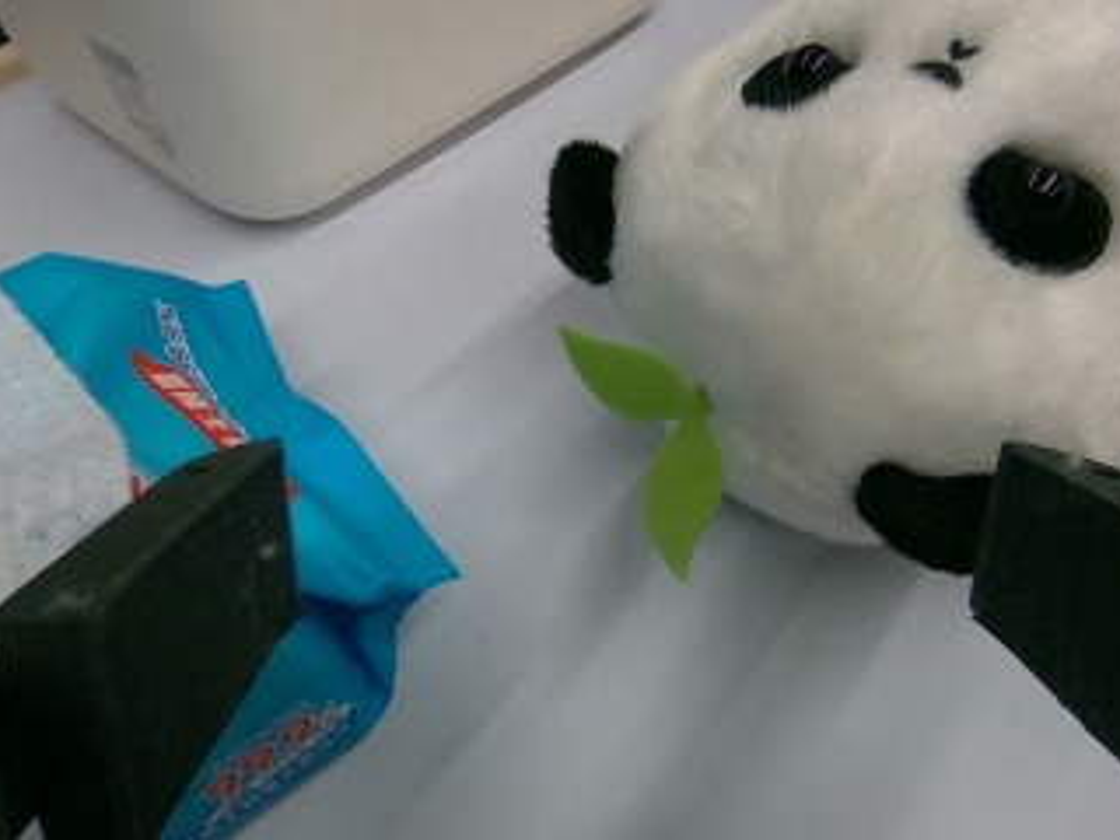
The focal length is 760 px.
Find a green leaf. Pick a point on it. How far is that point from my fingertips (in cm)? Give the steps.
Where the fingertips would meet: at (632, 470), depth: about 11.4 cm
Green leaf: at (631, 376), depth: about 16.6 cm
Ahead = object depth - fingertip depth = 16.6 - 11.4 = 5.2 cm
Right of the fingertips: about 0.4 cm
Down from the fingertips: about -1.7 cm
Straight-line distance = sqrt(ahead^2 + right^2 + down^2) = sqrt(5.2^2 + 0.4^2 + (-1.7)^2) = 5.5 cm
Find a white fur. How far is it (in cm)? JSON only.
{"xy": [880, 348], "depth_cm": 13.3}
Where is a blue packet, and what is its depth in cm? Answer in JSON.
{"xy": [162, 341], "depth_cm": 16.8}
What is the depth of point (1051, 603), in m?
0.083
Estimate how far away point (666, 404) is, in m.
0.164
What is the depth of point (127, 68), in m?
0.222
